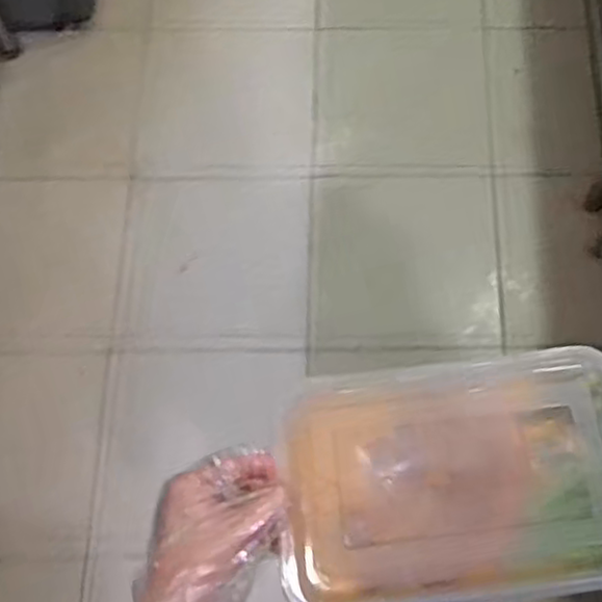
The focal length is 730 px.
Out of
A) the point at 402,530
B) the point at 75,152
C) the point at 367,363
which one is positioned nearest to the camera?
the point at 402,530

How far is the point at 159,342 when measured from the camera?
163.2 centimetres

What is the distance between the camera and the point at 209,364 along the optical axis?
1640 mm

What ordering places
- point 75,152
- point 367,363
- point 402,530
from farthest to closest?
point 75,152, point 367,363, point 402,530

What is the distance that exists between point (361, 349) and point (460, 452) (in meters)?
1.004

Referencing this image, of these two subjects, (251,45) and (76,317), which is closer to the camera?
(76,317)

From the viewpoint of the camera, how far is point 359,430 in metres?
0.495

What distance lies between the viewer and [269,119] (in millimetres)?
2131

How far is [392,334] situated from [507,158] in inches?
20.04

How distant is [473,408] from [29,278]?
1.303 metres

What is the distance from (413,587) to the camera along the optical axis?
45.6cm

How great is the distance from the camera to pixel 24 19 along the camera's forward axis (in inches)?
73.01

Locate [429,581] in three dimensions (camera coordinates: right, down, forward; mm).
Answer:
(83, 181, 459)

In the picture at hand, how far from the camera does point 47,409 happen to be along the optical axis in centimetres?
156.5

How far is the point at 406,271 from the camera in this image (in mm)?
1661

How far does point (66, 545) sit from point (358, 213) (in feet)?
3.079

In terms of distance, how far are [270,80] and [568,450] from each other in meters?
1.796

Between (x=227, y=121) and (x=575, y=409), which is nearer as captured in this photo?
(x=575, y=409)

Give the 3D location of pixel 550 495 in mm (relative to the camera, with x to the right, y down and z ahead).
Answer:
(170, 133, 480)

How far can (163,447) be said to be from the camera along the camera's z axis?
62.29 inches

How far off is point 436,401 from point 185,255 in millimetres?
1242

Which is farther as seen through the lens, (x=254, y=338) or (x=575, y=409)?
(x=254, y=338)

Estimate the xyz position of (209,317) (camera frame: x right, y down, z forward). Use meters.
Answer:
(-0.197, 0.039, 1.663)
